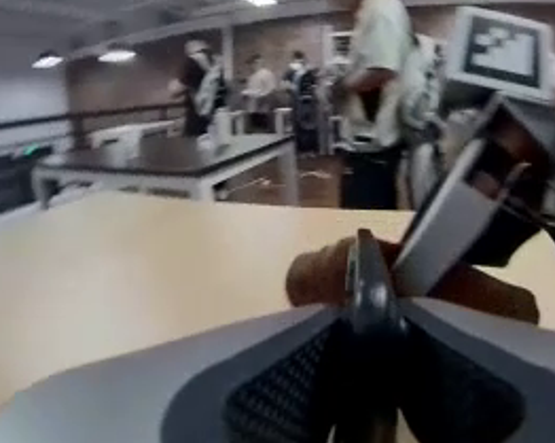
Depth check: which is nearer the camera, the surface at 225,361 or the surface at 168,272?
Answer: the surface at 225,361
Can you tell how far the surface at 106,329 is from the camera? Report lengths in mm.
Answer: around 342 mm
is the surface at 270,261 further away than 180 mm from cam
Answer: yes
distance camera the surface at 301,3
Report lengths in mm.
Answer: around 4098 mm
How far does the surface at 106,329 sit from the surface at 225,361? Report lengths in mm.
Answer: around 326 mm
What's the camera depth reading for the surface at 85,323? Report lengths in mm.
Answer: around 353 mm
